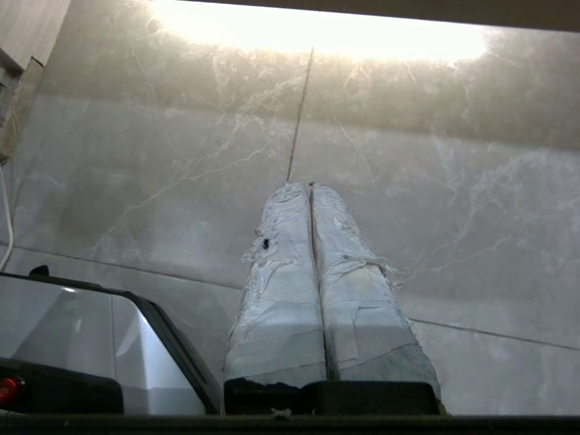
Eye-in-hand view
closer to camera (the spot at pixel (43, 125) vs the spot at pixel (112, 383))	the spot at pixel (112, 383)
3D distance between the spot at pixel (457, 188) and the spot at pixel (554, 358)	30 cm
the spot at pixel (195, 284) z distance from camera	67 cm
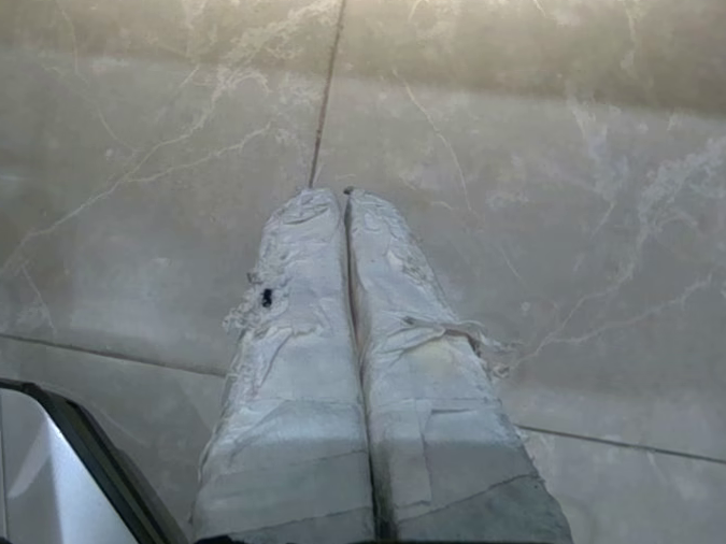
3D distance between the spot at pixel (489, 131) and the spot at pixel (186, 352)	38 cm
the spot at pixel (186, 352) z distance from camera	67 cm
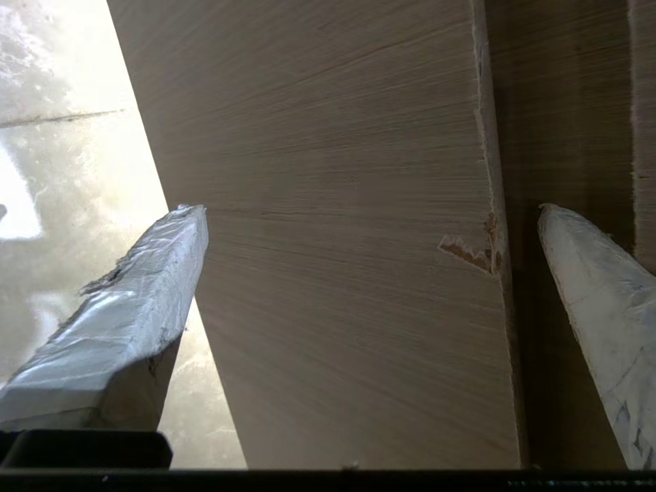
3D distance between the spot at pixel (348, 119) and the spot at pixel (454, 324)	8 cm
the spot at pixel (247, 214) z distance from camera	22 cm
